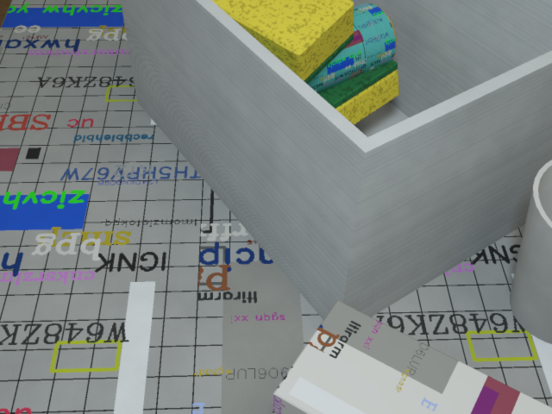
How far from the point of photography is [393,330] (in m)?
0.40

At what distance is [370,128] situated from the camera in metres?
0.61

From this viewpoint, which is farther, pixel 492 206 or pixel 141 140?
pixel 141 140

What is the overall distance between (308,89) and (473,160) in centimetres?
11.6

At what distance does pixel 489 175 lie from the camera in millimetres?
449

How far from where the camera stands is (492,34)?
0.50m

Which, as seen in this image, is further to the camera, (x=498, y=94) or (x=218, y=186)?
(x=218, y=186)

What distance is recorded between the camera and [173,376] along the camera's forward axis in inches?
17.72

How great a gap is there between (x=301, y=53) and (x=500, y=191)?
16.5 centimetres

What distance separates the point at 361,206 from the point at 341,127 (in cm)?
4.7

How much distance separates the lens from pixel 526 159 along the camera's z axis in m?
0.47

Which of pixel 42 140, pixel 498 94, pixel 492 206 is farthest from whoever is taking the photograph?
pixel 42 140

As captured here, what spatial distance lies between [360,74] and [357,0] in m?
0.11

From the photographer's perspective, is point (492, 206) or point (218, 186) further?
point (218, 186)

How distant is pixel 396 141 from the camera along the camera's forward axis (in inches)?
14.05

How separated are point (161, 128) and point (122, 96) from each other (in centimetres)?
6.4

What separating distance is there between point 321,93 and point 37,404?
0.967ft

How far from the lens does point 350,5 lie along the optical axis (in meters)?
0.49

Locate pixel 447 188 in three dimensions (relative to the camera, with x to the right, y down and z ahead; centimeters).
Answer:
(10.5, -1.1, 42.5)

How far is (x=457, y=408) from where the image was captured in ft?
1.19

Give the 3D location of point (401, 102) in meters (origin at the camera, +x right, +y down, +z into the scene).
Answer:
(0.113, -0.094, 0.625)

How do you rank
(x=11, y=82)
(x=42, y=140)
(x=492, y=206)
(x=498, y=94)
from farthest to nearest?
(x=11, y=82) → (x=42, y=140) → (x=492, y=206) → (x=498, y=94)

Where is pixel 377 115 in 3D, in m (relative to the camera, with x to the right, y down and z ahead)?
(0.091, -0.083, 0.626)
